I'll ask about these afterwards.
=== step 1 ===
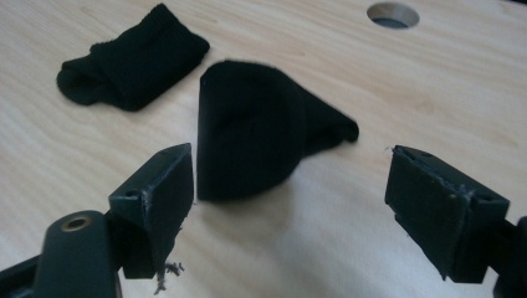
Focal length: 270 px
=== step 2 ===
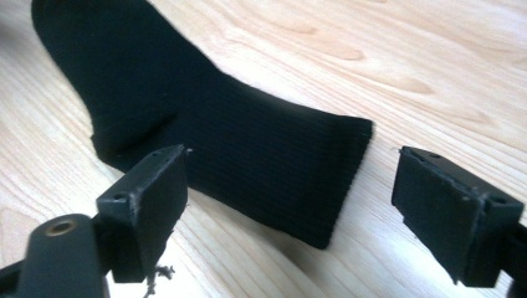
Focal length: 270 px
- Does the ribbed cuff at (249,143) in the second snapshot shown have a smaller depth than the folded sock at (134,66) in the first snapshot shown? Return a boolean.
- true
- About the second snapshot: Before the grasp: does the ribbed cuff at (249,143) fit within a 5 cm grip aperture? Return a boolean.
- false
